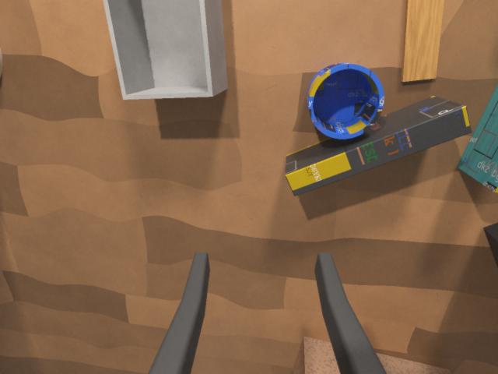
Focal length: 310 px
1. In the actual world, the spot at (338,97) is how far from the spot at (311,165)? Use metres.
0.07 m.
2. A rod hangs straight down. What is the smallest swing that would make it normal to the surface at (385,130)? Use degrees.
90 degrees.
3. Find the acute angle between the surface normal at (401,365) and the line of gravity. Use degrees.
90 degrees.
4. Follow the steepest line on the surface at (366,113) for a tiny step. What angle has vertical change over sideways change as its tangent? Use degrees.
89 degrees.
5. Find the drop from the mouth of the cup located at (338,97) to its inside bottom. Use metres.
0.04 m.
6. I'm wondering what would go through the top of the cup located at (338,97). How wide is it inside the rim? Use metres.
0.05 m.
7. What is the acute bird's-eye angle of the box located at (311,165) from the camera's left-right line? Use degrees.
25 degrees.
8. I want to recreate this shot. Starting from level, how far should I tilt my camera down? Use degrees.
65 degrees.
